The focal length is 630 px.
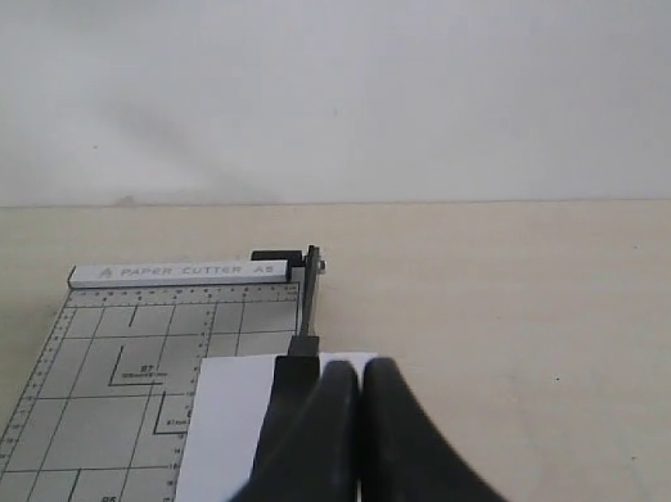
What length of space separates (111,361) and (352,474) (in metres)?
0.385

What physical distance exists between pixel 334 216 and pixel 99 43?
253 millimetres

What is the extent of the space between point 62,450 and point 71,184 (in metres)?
0.322

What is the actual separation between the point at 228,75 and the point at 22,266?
24.7 cm

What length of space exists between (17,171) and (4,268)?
106 millimetres

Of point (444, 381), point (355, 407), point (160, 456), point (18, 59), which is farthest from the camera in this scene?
point (18, 59)

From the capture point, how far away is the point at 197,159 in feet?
1.991

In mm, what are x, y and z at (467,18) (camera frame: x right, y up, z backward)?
(106, 188, -505)

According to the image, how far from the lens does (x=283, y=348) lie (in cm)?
43.6

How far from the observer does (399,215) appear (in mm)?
614

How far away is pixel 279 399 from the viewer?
254 millimetres

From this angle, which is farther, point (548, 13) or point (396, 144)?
point (396, 144)

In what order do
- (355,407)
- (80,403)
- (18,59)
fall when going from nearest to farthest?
(355,407) → (80,403) → (18,59)

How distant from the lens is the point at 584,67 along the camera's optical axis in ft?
1.735

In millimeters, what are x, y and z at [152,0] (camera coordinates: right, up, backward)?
(-144, 198, -507)

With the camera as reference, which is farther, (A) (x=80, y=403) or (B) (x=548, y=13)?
(B) (x=548, y=13)

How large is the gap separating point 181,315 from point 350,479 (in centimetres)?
40.3

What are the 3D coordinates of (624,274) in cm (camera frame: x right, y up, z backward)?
(24.5, -2.0, -53.2)

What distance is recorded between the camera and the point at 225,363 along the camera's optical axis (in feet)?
1.402

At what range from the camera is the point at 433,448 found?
0.085 metres

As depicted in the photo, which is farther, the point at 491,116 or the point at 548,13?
the point at 491,116

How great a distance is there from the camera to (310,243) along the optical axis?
584 millimetres

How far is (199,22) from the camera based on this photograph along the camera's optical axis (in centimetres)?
51.7
